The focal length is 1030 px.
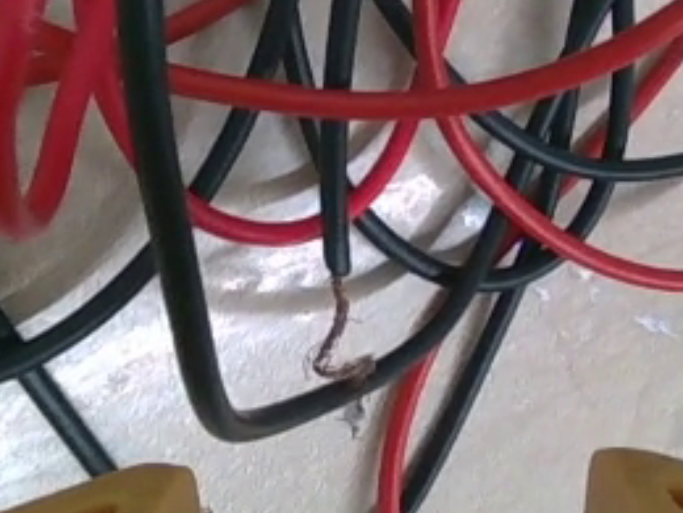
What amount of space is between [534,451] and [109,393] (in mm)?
72

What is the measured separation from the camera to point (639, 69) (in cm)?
15.5

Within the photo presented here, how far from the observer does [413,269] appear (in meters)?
0.142

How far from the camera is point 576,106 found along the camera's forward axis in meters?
0.153

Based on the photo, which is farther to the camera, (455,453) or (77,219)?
(455,453)

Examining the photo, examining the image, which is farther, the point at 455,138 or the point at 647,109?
the point at 647,109

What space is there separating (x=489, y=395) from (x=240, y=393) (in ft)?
0.139

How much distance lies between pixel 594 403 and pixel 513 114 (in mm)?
54

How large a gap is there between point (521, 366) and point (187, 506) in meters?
0.081

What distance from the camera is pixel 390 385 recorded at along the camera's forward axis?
0.151 m

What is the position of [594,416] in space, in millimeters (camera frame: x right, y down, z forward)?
(42, 26, 173)

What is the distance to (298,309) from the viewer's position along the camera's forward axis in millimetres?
140

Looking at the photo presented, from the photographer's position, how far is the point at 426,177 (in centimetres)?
14.3

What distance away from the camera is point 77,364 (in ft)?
0.419

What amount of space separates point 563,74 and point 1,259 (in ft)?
0.219

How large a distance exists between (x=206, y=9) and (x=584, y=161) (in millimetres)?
57

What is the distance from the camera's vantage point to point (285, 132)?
131mm

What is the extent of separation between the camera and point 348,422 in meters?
0.150

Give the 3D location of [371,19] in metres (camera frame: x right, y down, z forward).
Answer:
(0.004, -0.031, 0.132)

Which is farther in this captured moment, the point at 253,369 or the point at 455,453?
the point at 455,453

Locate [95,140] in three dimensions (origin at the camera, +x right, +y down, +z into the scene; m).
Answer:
(-0.029, -0.014, 0.120)
